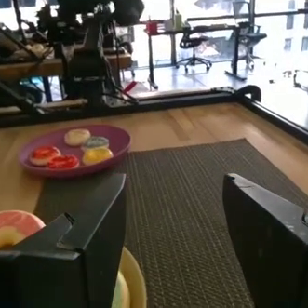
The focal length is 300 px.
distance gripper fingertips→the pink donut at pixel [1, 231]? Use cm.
24.5
